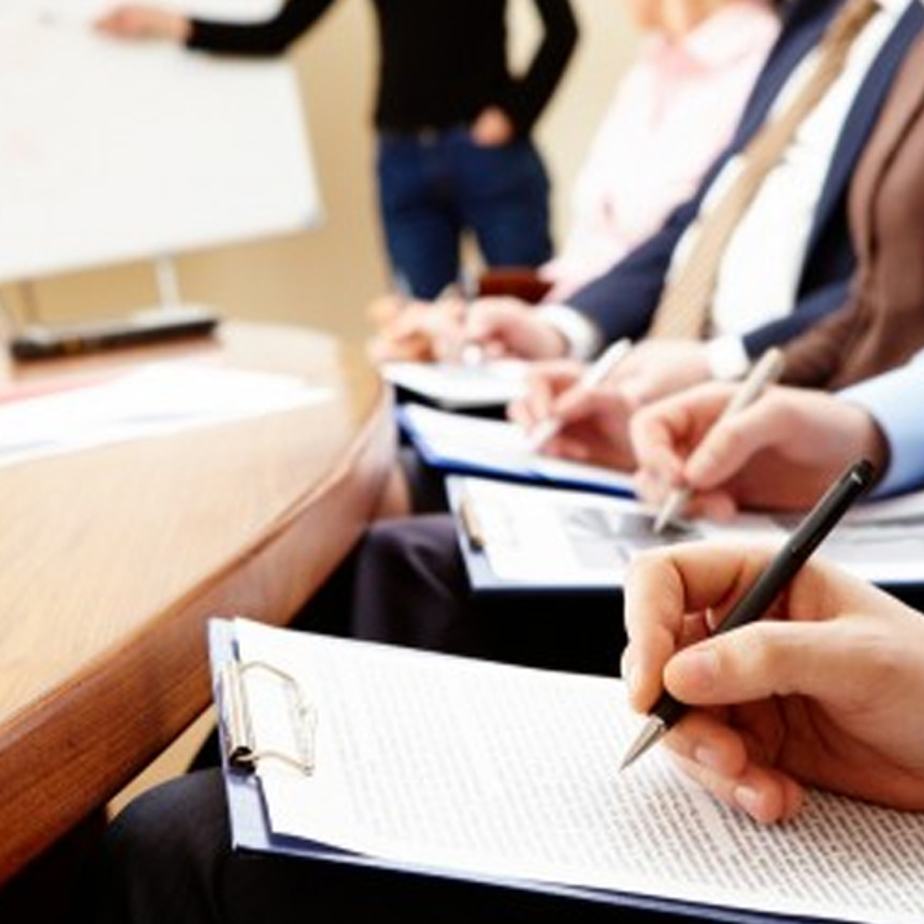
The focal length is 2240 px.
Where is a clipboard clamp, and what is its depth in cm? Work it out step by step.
Pixel: (248, 716)
Edges: (225, 664), (305, 774)
Apparent span = sqrt((305 - 225)^2 + (774 - 664)^2) = 136 px
True span ≈ 4.4 cm
Distance = focal length * true span / apparent span = 2240 * 4.4 / 136 = 72.5 cm
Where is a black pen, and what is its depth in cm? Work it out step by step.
Pixel: (766, 586)
Edges: (621, 768), (867, 463)
Apparent span = sqrt((867 - 621)^2 + (768 - 463)^2) = 392 px
True span ≈ 13.1 cm
Distance = focal length * true span / apparent span = 2240 * 13.1 / 392 = 74.9 cm
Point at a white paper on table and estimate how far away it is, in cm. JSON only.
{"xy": [69, 422], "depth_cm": 120.7}
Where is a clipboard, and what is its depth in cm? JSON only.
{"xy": [869, 541], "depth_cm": 104.1}
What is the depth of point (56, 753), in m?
0.699
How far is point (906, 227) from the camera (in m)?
1.294
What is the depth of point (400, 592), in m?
1.103
